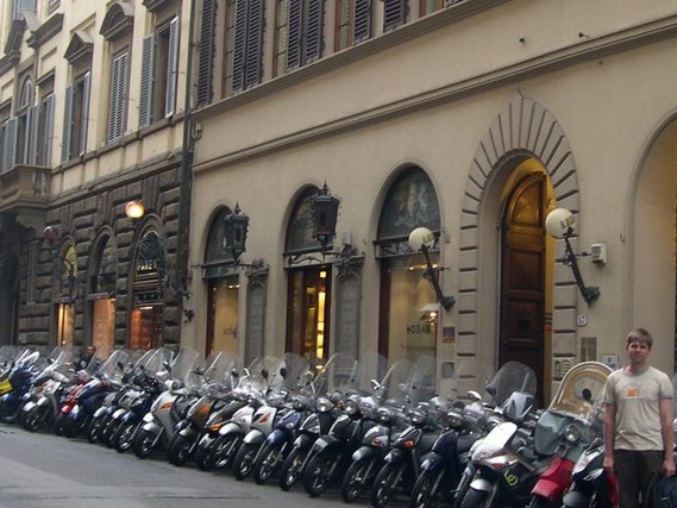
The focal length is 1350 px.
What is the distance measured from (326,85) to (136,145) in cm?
926

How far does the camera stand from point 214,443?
54.0ft

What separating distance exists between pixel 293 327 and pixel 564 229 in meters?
8.66

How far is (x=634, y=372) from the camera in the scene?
9405 mm

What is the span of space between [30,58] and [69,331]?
32.9ft

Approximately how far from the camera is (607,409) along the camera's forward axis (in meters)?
9.44

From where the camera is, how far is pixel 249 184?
25.0 m

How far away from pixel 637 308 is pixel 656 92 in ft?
7.97

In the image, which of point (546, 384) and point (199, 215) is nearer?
point (546, 384)

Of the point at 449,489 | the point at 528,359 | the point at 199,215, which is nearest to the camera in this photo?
the point at 449,489

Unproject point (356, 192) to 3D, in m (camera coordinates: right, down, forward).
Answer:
(0.28, -0.97, 21.21)

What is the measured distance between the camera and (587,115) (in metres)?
15.9

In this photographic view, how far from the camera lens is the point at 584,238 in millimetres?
15828

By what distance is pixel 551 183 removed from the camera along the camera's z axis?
54.3 feet

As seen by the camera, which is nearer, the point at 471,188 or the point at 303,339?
the point at 471,188

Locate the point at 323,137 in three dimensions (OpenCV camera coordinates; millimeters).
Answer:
(-255, -1932, 22394)

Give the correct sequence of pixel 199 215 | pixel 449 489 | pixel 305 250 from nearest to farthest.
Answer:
pixel 449 489 → pixel 305 250 → pixel 199 215

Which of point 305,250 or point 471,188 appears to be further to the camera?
point 305,250

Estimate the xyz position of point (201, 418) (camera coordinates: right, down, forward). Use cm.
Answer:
(-172, 207, 1721)

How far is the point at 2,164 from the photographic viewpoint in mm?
42092

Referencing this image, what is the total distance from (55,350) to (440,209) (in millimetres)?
10042

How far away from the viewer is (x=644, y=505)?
9.23 m

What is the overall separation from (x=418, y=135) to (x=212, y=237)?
26.9 ft
